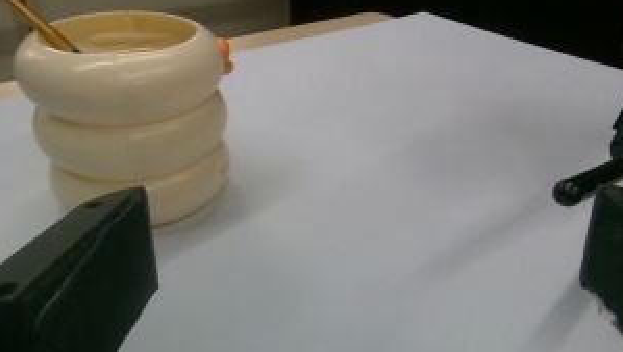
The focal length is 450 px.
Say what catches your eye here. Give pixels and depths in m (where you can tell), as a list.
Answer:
- brush [592, 178]
- thin stick [36, 19]: 0.218 m
- cream ringed holder [123, 111]: 0.210 m

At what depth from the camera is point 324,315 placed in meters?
0.21

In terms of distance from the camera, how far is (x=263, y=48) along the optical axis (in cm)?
51.9

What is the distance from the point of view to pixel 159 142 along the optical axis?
8.92 inches

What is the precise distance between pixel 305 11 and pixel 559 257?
139.8 cm

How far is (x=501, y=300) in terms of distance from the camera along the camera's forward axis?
0.739 feet

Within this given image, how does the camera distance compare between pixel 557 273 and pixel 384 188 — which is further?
pixel 384 188

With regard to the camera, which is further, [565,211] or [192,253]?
[565,211]

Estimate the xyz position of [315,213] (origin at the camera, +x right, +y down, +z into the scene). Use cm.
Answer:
(0.3, 2.3, 27.5)

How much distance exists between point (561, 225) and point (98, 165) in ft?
0.88

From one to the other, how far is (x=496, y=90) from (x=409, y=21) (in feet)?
0.80

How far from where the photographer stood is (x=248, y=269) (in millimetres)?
235

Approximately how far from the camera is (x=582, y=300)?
22.8cm

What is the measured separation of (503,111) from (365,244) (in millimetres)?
236

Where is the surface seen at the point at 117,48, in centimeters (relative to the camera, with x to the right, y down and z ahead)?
(-11.8, -7.8, 27.5)

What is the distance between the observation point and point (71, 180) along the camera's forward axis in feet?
0.78

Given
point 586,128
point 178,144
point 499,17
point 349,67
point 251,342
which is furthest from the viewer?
point 499,17

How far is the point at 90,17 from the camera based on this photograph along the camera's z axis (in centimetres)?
25.8
